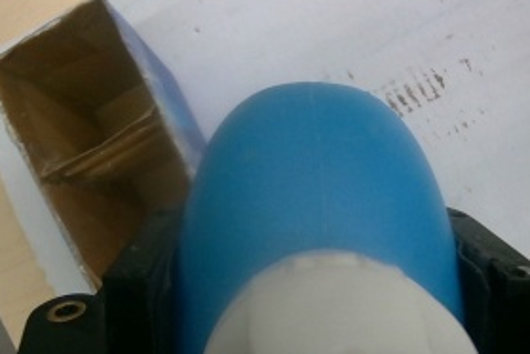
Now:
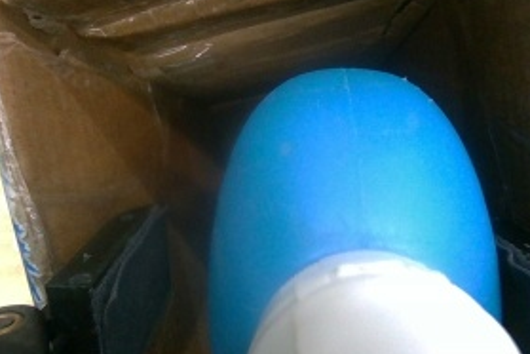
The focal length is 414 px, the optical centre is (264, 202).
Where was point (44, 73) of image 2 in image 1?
[57, 191]
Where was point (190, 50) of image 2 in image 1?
[103, 167]
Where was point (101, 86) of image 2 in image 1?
[74, 190]
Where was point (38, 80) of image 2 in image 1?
[56, 194]
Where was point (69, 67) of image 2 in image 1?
[63, 187]
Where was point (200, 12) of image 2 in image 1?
[99, 158]
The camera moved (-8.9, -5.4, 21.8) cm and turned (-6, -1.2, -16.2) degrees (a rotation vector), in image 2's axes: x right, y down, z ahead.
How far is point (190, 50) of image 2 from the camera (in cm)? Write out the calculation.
Same point in image 1: (103, 167)
Lens distortion: small
With the camera's turn undone = (103, 167) rotated by (6, 1.2, 16.2) degrees = (132, 81)
Shift in x = 132 − 190 = -58 px
Pixels from centre = 132 − 264 = -132 px
Depth = (focal length × move right − pixels from centre × move ahead) ÷ shift = (414 × (-8.9) − (-132) × 21.8) ÷ (-58) = (-3684.6 − (-2877.6)) ÷ (-58) = -807 ÷ (-58) = 13.9 cm
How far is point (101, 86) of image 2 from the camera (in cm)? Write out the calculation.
Same point in image 1: (74, 190)
Lens distortion: small
With the camera's turn undone = (74, 190) rotated by (6, 1.2, 16.2) degrees = (99, 95)
Shift in y = 95 − 86 = 9 px, too small to triangulate
Estimated depth ≈ 10.9 cm
